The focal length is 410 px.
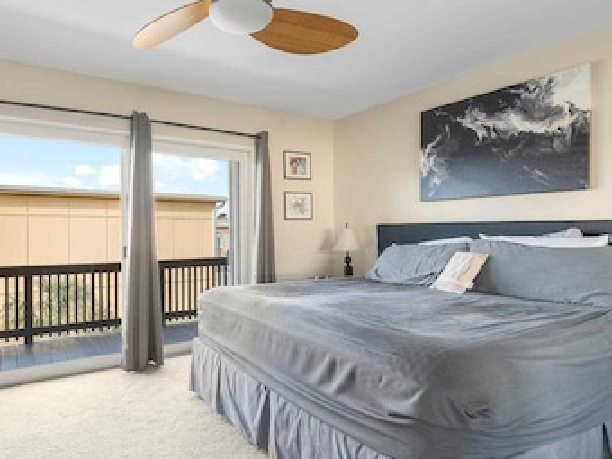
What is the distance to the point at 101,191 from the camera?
4.70m

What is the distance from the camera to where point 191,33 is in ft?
8.71

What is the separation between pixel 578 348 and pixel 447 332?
488 millimetres

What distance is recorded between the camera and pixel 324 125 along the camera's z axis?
4.95m

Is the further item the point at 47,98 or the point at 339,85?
the point at 339,85

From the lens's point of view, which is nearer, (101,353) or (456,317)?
(456,317)

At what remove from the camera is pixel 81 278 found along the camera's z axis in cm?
428

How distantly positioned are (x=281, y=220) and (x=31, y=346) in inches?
118

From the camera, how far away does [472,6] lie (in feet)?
8.66

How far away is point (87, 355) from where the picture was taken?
11.6 ft

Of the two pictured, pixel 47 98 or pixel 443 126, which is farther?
pixel 443 126

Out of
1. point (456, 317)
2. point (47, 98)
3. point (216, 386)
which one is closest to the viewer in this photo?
point (456, 317)

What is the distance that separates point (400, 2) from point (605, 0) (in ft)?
3.81

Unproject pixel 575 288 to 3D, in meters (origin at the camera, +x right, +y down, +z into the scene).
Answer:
(1.45, 0.34, 2.57)

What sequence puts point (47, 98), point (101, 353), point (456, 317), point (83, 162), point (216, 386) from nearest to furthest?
point (456, 317), point (216, 386), point (47, 98), point (101, 353), point (83, 162)

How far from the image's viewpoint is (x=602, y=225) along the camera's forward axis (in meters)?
3.02

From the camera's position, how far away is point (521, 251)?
9.54 ft

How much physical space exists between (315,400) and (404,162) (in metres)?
2.96

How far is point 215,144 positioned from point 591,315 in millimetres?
3141

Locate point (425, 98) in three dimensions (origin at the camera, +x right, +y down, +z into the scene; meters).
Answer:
(1.03, -1.21, 4.06)

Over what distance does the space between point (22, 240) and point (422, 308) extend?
4522mm

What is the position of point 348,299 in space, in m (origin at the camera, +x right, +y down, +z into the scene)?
(0.21, 0.42, 2.51)

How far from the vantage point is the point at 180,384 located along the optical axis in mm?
3066
